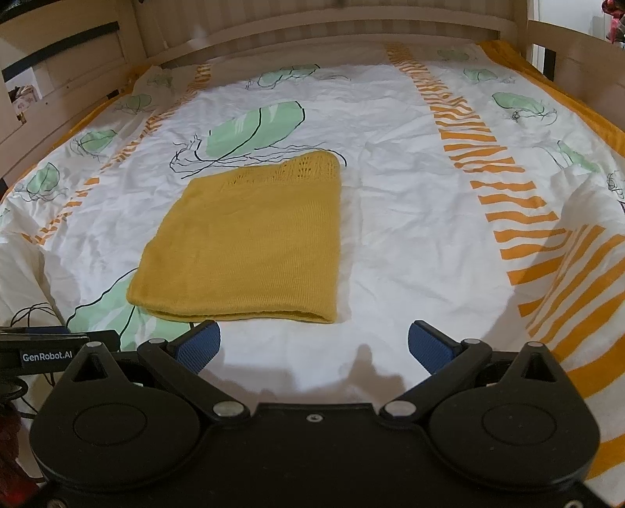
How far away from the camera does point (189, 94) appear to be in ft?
2.95

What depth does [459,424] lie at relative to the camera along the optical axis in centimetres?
4.7

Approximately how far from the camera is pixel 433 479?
0.04m

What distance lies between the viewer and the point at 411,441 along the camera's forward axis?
1.83 inches

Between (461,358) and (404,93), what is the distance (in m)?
0.62

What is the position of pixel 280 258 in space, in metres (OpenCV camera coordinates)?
(-0.029, 0.002, 0.234)

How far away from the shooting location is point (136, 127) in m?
0.75

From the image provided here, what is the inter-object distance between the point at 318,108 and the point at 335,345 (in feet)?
1.61

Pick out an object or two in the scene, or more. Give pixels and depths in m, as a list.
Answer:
- white cover [410,218]: 0.274 m

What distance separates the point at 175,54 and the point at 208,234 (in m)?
1.36

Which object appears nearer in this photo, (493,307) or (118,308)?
(493,307)

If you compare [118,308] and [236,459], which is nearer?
[236,459]

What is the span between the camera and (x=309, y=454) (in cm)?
4.5

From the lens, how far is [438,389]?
0.06 meters

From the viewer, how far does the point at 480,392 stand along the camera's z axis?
0.184 ft

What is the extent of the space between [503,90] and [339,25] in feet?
2.60

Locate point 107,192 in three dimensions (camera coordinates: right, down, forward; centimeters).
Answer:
(-42.1, -12.9, 46.8)
